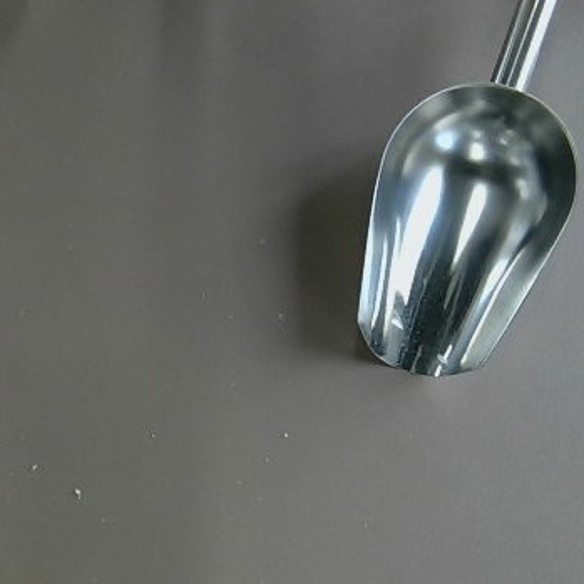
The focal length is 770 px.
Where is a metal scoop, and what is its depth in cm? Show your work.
Position in the image: (466, 230)
Endpoints: (394, 130), (574, 166)
Size in the image = sqrt((574 - 394)^2 + (166 - 130)^2) = 184 px
True size: about 8.8 cm
Depth = focal length * true size / size in the image = 770 * 8.8 / 184 = 36.8 cm
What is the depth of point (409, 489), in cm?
40.0
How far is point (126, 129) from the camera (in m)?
0.43
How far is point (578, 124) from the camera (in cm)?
42.2
